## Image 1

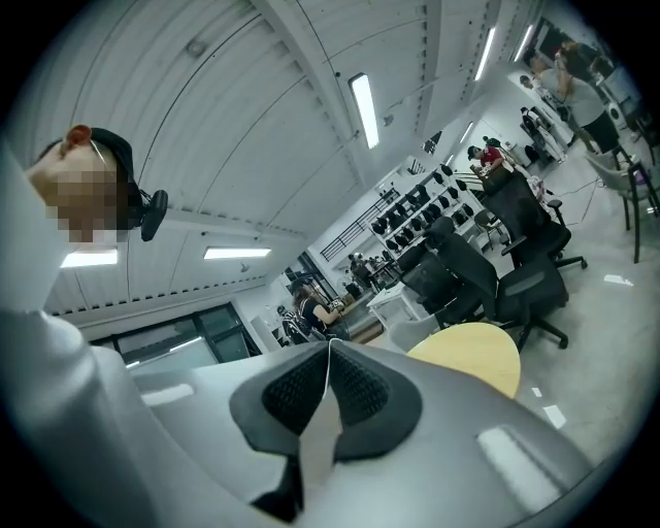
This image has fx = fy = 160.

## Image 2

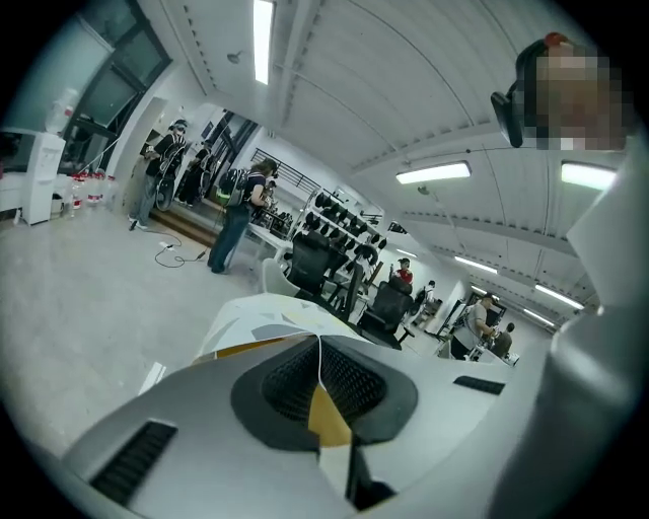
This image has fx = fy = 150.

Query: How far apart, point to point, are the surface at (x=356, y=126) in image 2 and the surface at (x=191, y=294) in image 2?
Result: Looks like 3.10 m.
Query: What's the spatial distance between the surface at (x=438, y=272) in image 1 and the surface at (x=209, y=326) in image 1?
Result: Approximately 4.20 m.
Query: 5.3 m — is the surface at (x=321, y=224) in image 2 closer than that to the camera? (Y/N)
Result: Y.
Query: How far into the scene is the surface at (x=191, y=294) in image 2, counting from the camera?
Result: Estimated at 1.20 m.
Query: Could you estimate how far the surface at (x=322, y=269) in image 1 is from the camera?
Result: The depth is 8.24 m.
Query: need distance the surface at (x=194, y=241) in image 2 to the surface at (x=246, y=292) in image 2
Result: Best guess: 1.44 m.
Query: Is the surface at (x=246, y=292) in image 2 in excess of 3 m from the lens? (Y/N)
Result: N.
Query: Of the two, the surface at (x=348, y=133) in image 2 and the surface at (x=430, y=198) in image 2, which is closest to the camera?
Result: The surface at (x=348, y=133) in image 2 is closer to the camera.
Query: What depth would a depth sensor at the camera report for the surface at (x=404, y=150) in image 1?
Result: Depth: 3.00 m.
